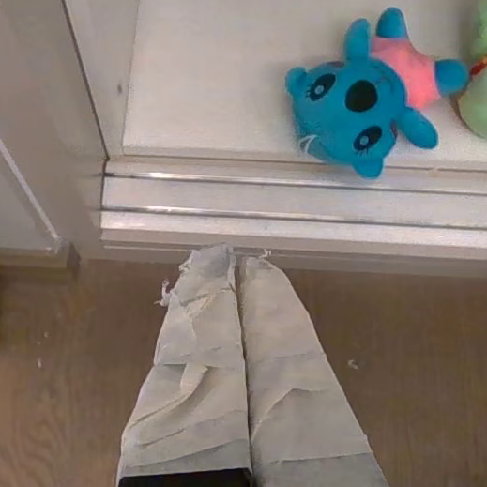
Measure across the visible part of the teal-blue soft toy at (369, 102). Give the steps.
True size ≈ 16.8 cm
Edges: (306, 151), (429, 57)
Apparent size = √((429 - 306)² + (151 - 57)²) = 155 px
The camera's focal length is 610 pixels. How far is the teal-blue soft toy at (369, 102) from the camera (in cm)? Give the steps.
Depth = focal length × true size / apparent size = 610 × 16.8 / 155 = 66.1 cm
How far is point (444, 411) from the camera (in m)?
0.69
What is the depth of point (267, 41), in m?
0.75
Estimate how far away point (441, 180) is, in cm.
70.0
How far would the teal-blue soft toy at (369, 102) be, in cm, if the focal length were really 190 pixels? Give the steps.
Depth = focal length × true size / apparent size = 190 × 16.8 / 155 = 20.6 cm
